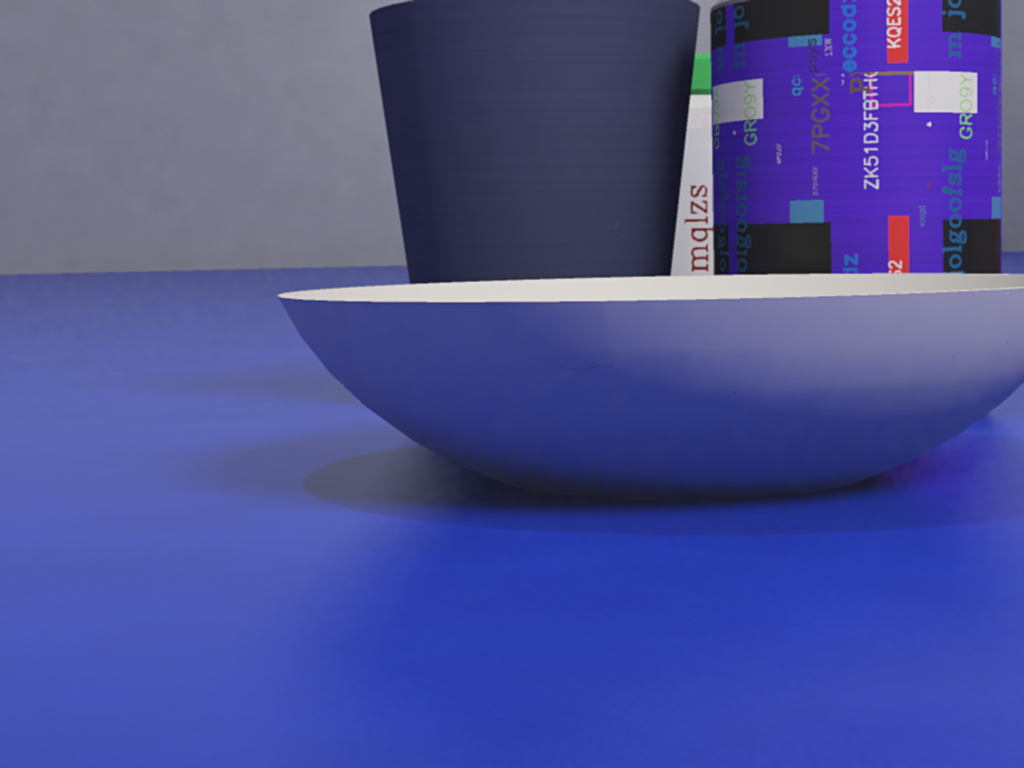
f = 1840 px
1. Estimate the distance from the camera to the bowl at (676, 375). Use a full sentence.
The bowl at (676, 375) lies at roughly 29.5 cm from the camera.
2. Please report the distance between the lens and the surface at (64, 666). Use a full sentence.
The surface at (64, 666) has a depth from the camera of 21.1 cm.
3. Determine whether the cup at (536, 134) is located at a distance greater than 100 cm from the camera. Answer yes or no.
no
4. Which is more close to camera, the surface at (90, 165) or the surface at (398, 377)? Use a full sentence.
Measured from the camera, the closer of the surface at (90, 165) and the surface at (398, 377) is the surface at (398, 377).
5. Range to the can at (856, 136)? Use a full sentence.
Along the camera's viewing axis, the can at (856, 136) is 44.3 cm out.
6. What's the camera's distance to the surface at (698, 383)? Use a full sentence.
The image puts the surface at (698, 383) at a depth of 29.6 cm.
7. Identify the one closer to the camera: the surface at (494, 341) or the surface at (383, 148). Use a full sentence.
Of the surface at (383, 148) and the surface at (494, 341), the one nearer the lens is the surface at (494, 341).
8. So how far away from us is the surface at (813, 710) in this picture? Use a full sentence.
The distance from the camera to the surface at (813, 710) is 18.5 cm.
